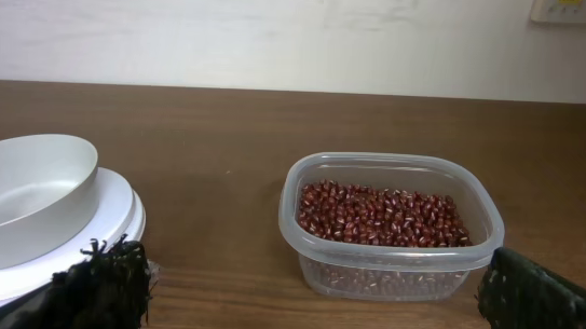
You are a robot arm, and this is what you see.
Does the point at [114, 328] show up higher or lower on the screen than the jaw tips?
lower
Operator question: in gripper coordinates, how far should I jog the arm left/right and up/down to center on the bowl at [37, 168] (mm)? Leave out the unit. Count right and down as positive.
[-250, 83]
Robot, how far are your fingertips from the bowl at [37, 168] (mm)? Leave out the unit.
326
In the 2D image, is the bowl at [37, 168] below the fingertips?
no
